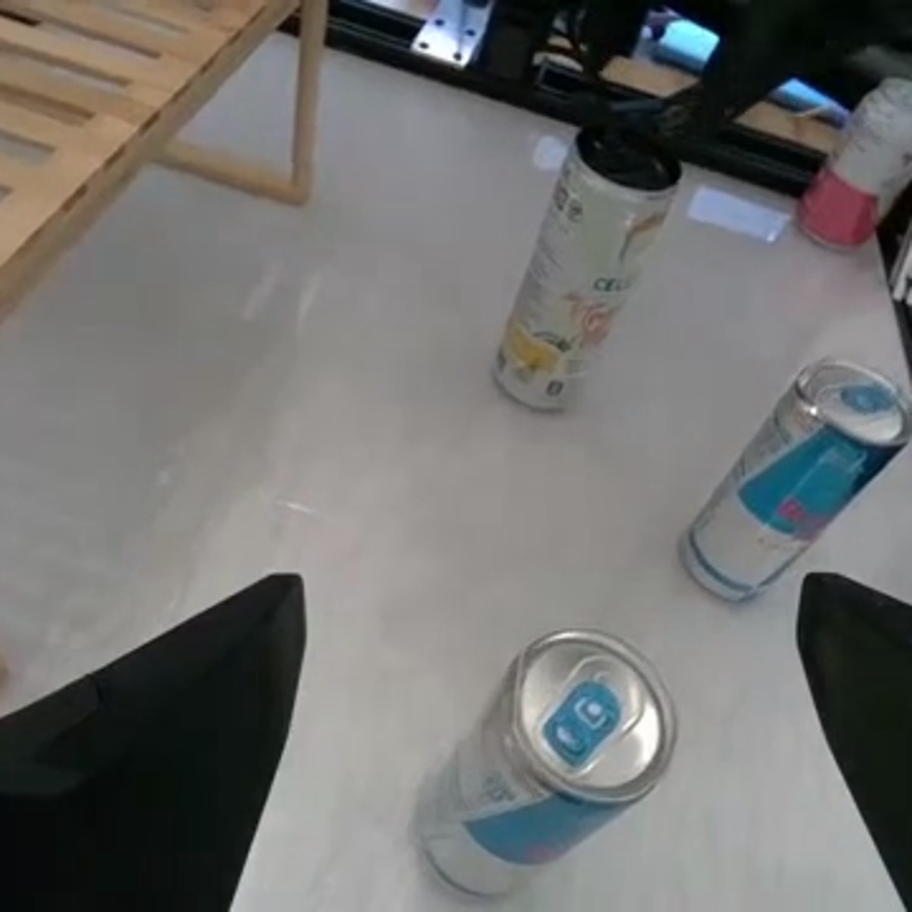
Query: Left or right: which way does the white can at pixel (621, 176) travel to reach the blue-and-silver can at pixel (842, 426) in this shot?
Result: right
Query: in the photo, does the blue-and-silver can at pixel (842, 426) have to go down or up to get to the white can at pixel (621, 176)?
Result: up
